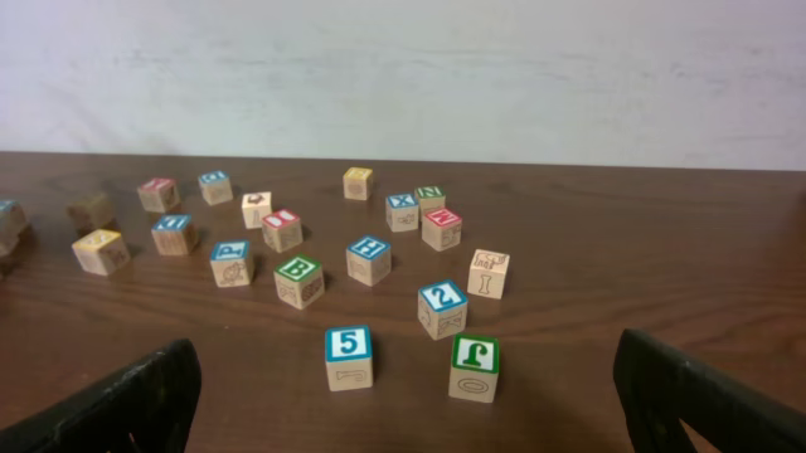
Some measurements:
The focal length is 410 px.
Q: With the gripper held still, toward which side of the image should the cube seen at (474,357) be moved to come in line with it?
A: left
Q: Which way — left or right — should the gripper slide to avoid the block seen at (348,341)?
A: right
